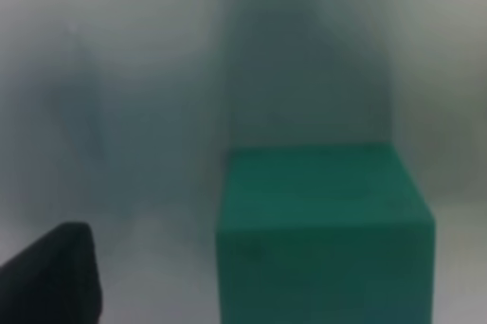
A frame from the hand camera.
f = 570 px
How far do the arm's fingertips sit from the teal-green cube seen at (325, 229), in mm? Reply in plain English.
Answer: From the fingertips, the distance to the teal-green cube seen at (325, 229) comes to 23 mm.
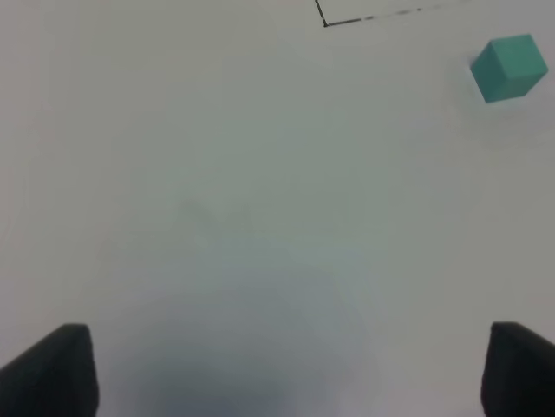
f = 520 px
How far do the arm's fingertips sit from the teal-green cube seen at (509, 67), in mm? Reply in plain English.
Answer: From the fingertips, the distance to the teal-green cube seen at (509, 67) comes to 395 mm.
